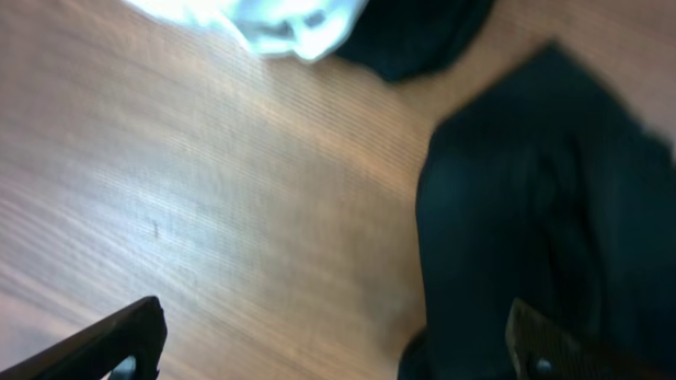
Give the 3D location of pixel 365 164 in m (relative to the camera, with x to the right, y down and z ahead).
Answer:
(0.017, -0.016, 0.220)

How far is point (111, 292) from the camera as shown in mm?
261

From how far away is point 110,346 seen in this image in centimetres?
7.4

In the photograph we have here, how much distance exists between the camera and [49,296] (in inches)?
10.50

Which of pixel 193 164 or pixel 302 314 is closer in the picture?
pixel 193 164

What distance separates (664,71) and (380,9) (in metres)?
0.163

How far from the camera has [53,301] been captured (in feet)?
0.878

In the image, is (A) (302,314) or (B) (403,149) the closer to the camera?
(B) (403,149)

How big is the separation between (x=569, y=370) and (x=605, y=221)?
0.180m

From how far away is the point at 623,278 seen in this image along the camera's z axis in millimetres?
216

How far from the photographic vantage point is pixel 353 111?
213mm

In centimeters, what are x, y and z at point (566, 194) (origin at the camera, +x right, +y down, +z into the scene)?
(13.7, 0.3, 21.1)

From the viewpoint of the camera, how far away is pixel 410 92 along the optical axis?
207mm

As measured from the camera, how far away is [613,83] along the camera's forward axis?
7.73 inches

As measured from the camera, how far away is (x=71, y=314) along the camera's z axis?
27.0 centimetres

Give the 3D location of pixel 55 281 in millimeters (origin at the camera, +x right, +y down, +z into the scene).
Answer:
(-210, 68, 263)

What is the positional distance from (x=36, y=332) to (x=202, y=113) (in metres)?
0.227

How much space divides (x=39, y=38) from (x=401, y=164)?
0.773ft

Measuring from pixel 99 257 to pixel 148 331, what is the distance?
0.207 m

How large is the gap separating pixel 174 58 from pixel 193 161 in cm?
6.3
